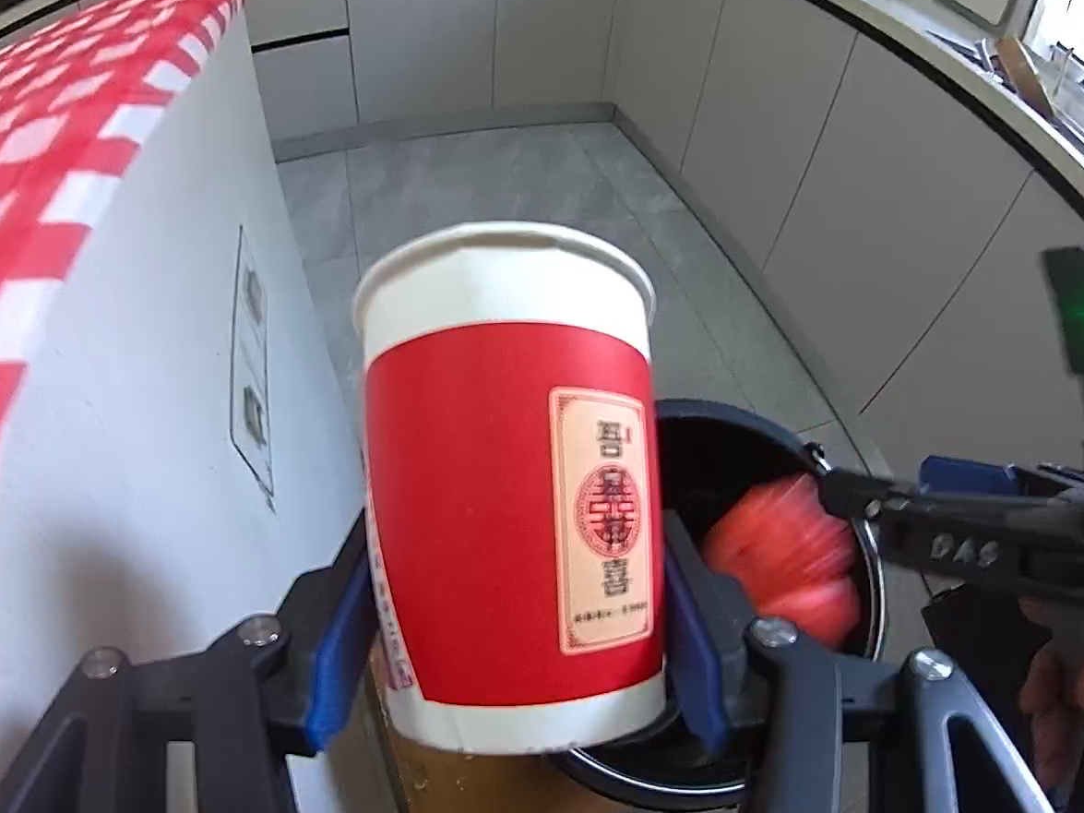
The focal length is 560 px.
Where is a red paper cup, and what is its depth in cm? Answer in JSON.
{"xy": [512, 448], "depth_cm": 8.8}
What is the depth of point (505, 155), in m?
1.700
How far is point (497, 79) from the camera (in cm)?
164.3
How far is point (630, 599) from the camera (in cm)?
8.8
